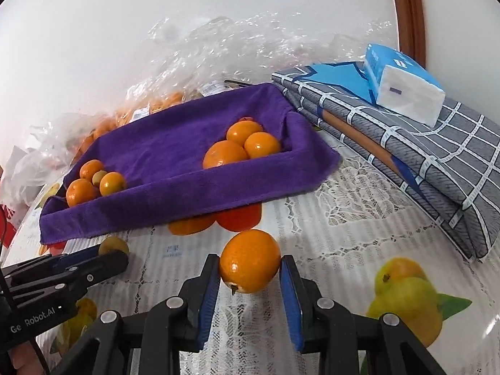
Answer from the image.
### Poking the purple towel near (158,152) so it moves away from the image's vertical centre line: left or right side?
a: left
b: right
b

### Suppose you stand behind the camera facing the same way. Which shoulder, left or right, is the purple towel near (158,152) farther from?
a: right
b: left
a

